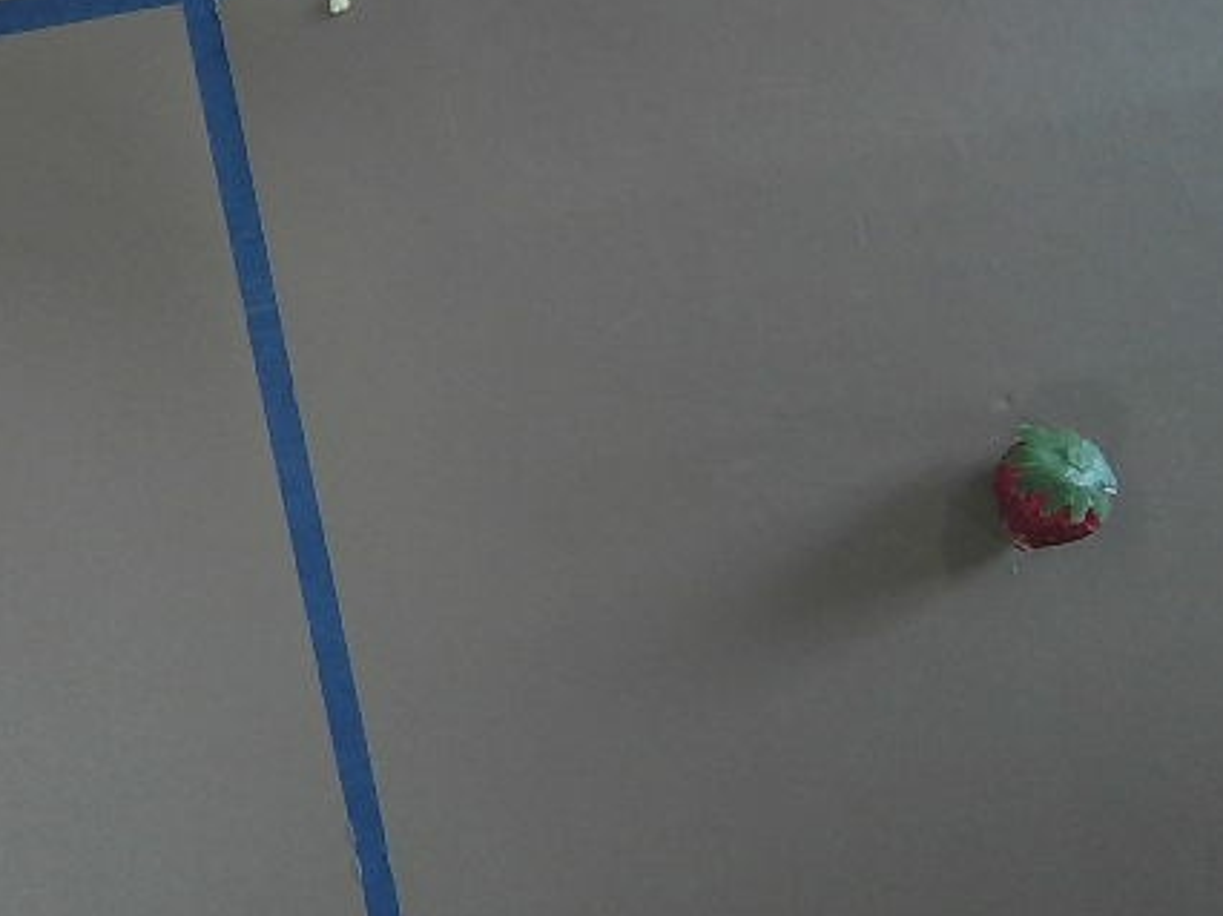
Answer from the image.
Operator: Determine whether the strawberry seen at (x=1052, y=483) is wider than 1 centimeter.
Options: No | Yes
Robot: Yes
